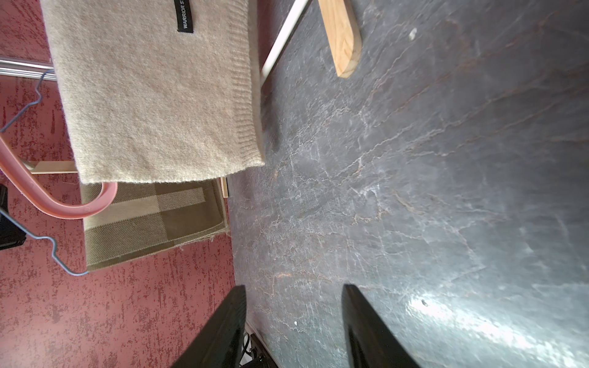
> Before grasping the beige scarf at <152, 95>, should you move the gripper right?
No.
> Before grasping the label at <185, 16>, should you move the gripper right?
No.
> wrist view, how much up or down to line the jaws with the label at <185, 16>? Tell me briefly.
144mm up.
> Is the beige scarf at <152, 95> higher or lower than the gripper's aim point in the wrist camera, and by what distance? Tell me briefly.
I'd say 61mm up.
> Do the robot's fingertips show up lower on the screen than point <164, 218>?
Yes.
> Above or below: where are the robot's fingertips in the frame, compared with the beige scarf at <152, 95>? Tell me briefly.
The robot's fingertips appear below the beige scarf at <152, 95> in the frame.
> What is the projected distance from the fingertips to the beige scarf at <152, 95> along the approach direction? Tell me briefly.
Roughly 213mm.
